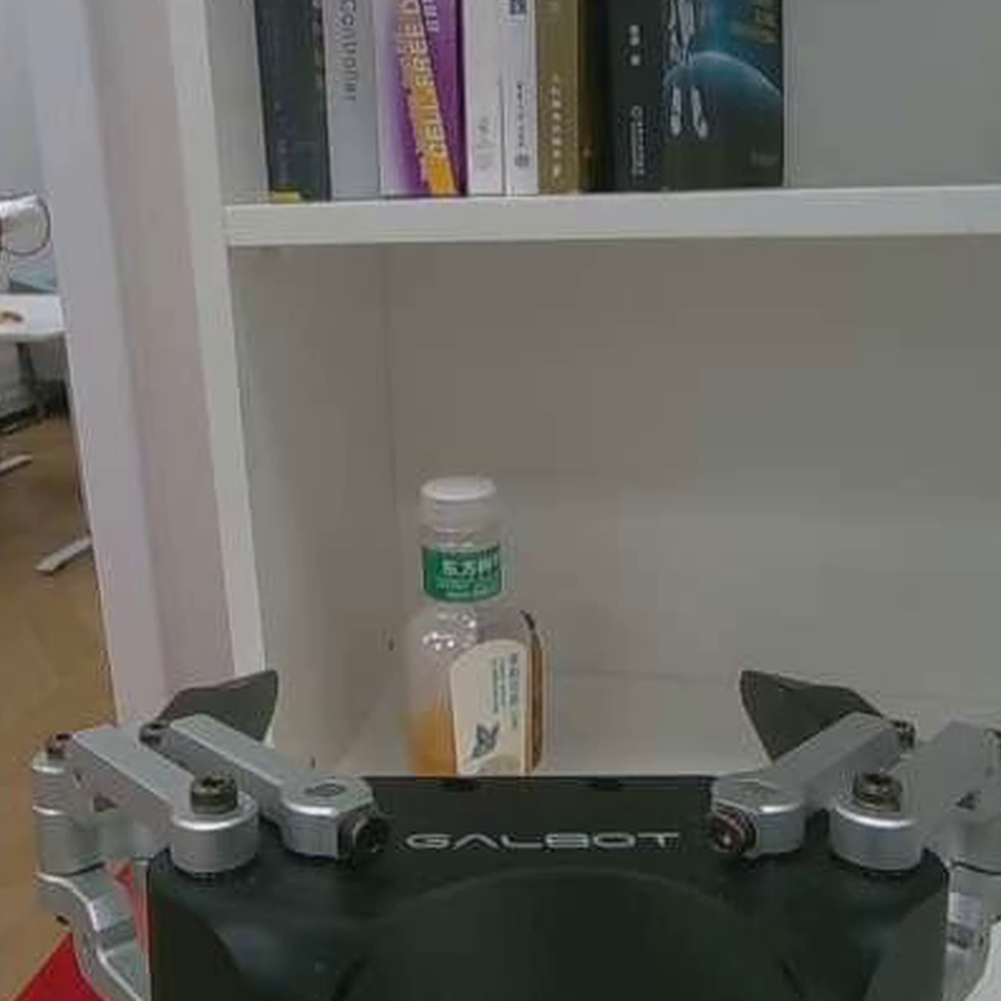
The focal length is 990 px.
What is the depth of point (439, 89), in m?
0.478
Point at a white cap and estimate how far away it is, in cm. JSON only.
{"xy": [460, 505], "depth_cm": 49.2}
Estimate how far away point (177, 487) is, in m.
0.775
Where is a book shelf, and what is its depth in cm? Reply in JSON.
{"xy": [737, 213], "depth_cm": 39.7}
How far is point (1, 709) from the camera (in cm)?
224.0
